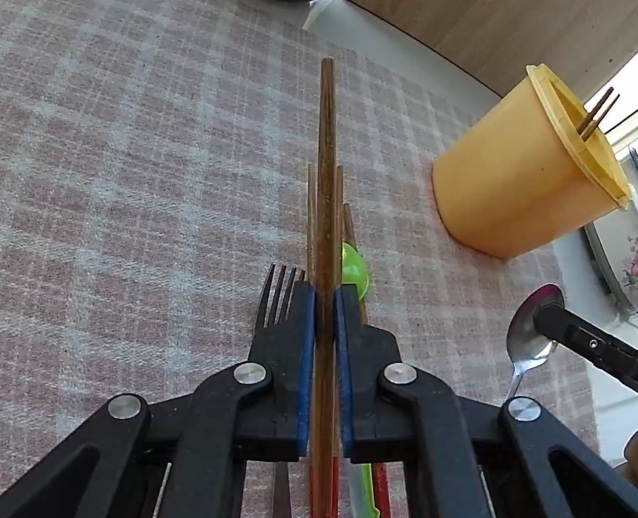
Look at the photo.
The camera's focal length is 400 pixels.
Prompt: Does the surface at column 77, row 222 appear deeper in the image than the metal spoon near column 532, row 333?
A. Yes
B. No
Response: B. No

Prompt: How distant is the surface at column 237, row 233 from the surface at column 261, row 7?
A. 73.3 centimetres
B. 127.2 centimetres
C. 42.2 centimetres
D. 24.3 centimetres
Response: D. 24.3 centimetres

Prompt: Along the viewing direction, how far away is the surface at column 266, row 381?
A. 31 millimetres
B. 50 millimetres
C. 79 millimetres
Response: C. 79 millimetres

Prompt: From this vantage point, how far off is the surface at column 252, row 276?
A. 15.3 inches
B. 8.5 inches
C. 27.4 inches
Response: B. 8.5 inches

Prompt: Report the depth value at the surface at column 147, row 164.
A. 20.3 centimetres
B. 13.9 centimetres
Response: A. 20.3 centimetres

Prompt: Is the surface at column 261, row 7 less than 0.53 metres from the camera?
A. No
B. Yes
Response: B. Yes

